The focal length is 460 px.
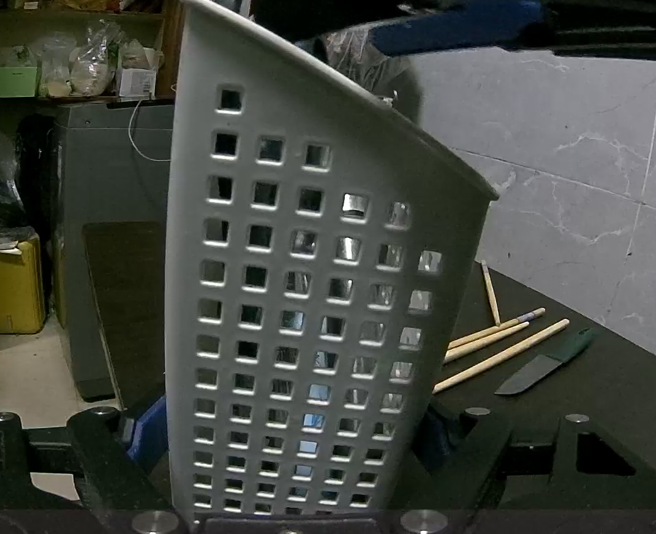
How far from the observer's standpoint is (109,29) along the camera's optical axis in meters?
1.579

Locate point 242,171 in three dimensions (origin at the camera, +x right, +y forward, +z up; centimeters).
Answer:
(-1.6, 8.7, 1.9)

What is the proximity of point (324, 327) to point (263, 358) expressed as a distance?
0.015 metres

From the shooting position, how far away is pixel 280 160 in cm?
8.8

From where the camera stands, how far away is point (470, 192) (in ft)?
0.299

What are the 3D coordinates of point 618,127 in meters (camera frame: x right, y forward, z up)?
(0.327, 0.421, 0.157)

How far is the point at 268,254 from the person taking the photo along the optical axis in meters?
0.093

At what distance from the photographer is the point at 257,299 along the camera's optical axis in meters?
0.097

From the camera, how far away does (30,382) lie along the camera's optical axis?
116.9cm

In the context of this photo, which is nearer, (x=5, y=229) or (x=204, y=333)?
(x=204, y=333)

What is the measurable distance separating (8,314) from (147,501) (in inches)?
66.19

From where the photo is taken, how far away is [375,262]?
0.313 ft

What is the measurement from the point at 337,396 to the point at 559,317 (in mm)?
426

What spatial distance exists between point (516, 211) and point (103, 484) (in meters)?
0.573

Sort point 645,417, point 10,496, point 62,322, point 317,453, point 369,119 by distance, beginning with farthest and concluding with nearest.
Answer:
point 62,322 > point 645,417 > point 317,453 > point 369,119 > point 10,496

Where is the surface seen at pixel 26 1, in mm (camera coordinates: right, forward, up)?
(-1182, 1313, 1093)

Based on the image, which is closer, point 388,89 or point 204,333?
point 204,333

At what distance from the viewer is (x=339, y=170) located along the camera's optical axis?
8.9cm

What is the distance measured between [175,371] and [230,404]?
0.015 meters

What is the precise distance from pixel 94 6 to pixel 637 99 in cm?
190.2

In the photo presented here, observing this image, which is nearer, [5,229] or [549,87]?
[549,87]

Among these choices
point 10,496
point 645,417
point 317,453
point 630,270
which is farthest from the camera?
point 630,270

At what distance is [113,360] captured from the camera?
10.01 inches
